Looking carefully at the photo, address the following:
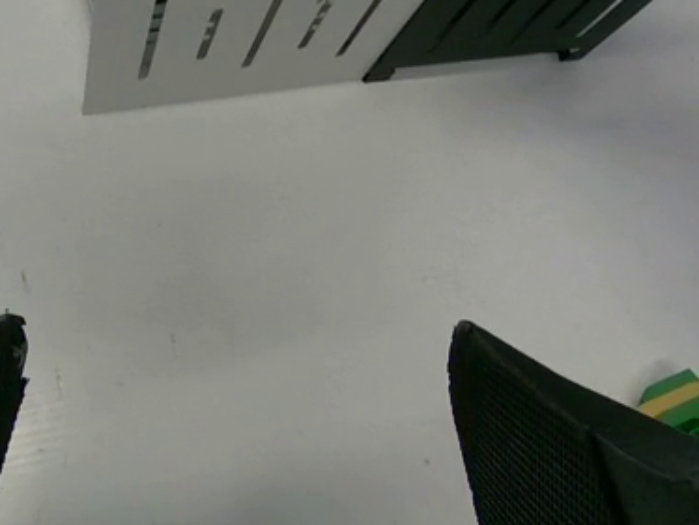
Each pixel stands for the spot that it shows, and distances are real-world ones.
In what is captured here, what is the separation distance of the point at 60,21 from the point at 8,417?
1.183 ft

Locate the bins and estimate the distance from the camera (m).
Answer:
[230, 15], 0.366 m

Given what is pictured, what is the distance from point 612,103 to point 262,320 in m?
0.330

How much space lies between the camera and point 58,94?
415 mm

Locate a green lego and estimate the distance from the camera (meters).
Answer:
(690, 410), 0.449 meters

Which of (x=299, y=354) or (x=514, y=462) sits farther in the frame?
(x=299, y=354)

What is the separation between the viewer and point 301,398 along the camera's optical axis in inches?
16.46

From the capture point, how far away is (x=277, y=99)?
0.469 meters

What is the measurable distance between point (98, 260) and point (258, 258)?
0.094 metres

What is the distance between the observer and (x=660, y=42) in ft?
2.022

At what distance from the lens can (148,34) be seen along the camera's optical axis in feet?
1.174

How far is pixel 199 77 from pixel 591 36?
290mm

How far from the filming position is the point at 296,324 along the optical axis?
430 millimetres

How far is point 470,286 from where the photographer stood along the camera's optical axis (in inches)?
18.96

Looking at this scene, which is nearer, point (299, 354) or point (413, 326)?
point (299, 354)

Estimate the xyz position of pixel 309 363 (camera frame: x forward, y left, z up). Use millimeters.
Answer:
(426, 24, -58)

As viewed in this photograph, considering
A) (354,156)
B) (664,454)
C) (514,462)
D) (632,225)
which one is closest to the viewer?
(664,454)

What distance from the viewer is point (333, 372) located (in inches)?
16.92

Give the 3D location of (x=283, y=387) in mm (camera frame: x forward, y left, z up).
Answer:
(416, 38, -71)
